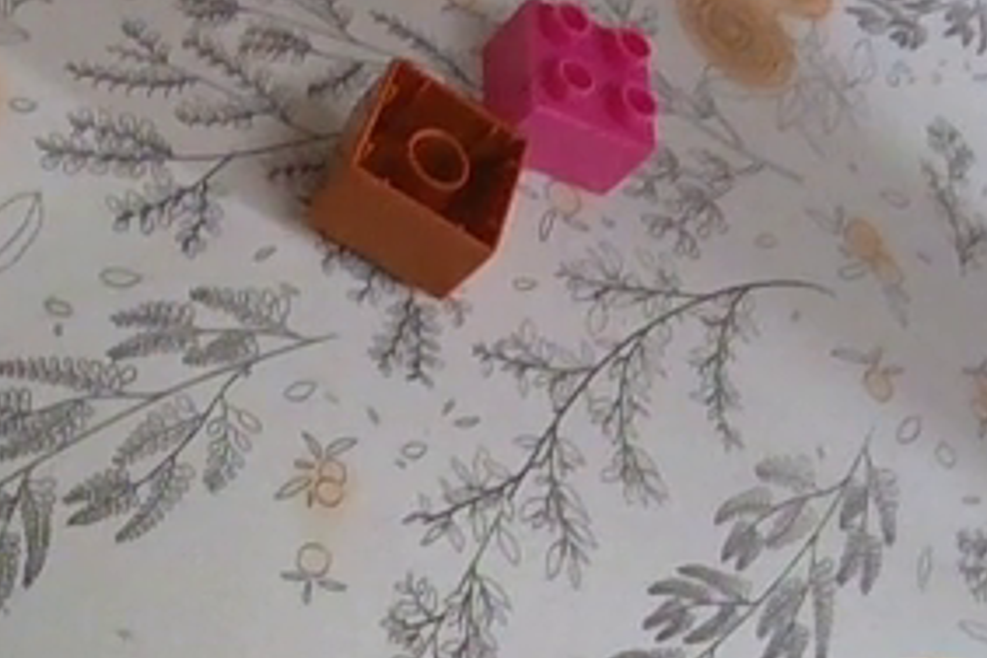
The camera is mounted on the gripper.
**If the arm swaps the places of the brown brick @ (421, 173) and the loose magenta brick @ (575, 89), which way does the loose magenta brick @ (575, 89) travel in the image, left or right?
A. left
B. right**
A

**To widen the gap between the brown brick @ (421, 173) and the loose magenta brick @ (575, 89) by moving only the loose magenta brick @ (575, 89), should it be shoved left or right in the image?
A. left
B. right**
B

